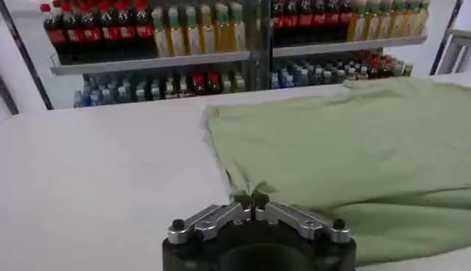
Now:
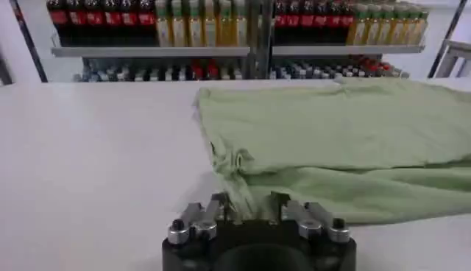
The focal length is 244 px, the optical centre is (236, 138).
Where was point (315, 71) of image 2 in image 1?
[317, 70]
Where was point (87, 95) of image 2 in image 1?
[93, 122]
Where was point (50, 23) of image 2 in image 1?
[48, 43]
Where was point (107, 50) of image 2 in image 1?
[107, 65]
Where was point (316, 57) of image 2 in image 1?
[317, 55]
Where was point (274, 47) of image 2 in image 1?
[274, 49]
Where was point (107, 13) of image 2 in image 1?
[104, 28]
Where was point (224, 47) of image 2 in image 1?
[224, 53]
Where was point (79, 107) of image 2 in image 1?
[86, 137]
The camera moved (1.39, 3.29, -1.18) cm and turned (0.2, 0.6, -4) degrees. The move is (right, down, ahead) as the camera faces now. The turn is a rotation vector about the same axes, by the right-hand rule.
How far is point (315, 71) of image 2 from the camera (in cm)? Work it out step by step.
In image 1: (317, 70)
Lens distortion: small
Without the rotation = (317, 70) rotated by (-0.2, -0.6, 4) degrees = (319, 77)
Parallax in y = 77 - 71 = 6 px, too small to triangulate
Depth by eye ~ 132.9 cm
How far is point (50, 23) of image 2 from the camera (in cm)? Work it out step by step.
In image 1: (48, 43)
Lens distortion: small
Without the rotation = (48, 43) rotated by (-0.2, -0.6, 4) degrees = (51, 30)
Parallax in y = 30 - 23 = 7 px, too small to triangulate
Depth by eye ~ 137.4 cm
